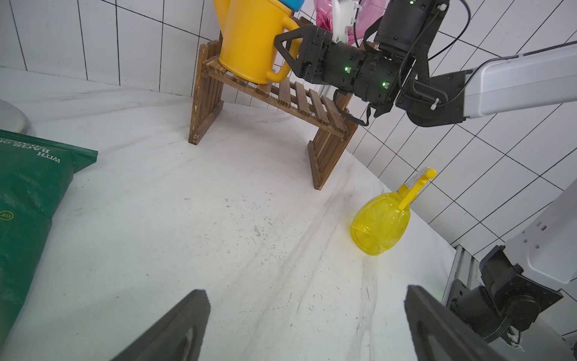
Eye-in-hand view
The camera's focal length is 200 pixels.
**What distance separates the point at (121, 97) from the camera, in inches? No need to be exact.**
15 in.

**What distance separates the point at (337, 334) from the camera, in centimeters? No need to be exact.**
26 cm.

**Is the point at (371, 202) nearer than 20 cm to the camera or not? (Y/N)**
N.

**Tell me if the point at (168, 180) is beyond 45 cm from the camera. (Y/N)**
N.

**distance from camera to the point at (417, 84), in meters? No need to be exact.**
0.24 m.

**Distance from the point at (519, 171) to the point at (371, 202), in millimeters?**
453 mm.

